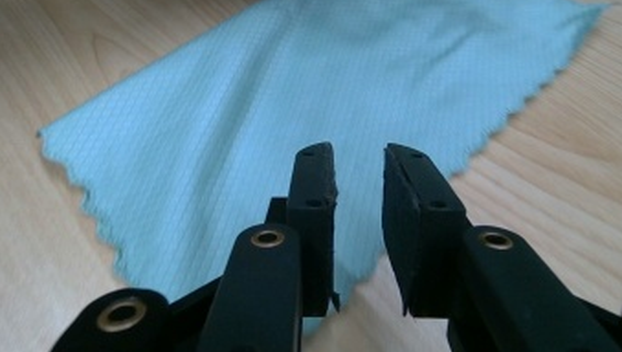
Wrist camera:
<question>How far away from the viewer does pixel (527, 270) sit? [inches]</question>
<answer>2.5 in</answer>
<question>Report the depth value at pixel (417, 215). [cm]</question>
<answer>7.6 cm</answer>
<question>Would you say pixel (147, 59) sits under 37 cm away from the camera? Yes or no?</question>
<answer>yes</answer>
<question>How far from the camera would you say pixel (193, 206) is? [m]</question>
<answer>0.143 m</answer>
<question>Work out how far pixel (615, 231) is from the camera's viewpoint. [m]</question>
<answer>0.138 m</answer>
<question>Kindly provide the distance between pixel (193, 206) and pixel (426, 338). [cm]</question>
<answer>8.8 cm</answer>
